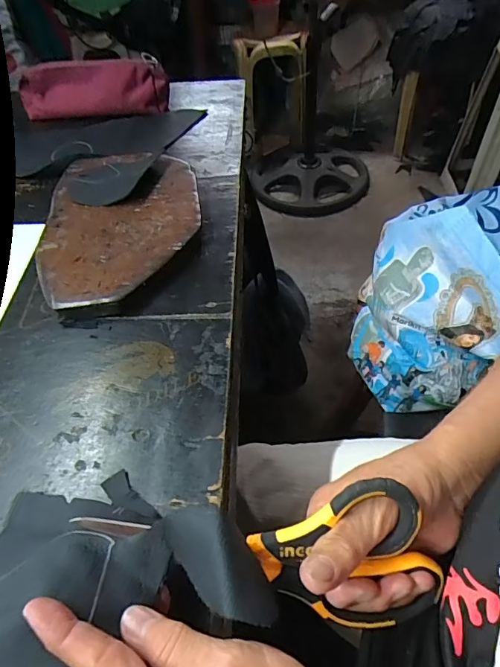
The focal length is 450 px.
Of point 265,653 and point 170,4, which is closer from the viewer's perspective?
point 265,653

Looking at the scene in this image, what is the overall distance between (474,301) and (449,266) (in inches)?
1.95

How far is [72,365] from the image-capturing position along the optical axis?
402 mm

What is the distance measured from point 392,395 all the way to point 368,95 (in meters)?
1.69

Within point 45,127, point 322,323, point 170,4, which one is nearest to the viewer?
point 45,127

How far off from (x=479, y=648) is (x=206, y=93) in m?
0.81

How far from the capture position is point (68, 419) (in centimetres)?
36.5

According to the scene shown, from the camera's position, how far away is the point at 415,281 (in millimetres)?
529

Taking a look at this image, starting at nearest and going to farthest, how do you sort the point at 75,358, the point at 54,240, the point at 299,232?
the point at 75,358
the point at 54,240
the point at 299,232

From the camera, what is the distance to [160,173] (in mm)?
559

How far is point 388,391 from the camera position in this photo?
0.59 metres

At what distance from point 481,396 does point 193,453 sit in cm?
20.4

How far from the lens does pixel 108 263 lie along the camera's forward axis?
459 mm

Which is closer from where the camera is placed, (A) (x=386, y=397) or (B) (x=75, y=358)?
(B) (x=75, y=358)

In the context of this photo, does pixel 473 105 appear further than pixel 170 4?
No

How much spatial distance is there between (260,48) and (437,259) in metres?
1.52

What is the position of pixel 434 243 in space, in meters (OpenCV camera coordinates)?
(0.205, -0.101, 0.503)

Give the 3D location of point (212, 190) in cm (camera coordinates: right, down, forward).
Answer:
(-4.7, -17.8, 56.4)

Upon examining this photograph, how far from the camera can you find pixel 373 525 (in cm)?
24.0

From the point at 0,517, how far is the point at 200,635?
7.20 inches

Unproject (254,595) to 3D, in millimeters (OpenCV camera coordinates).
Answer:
(2, 127, 219)

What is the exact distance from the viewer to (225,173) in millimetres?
591

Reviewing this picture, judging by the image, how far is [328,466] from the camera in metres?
0.49
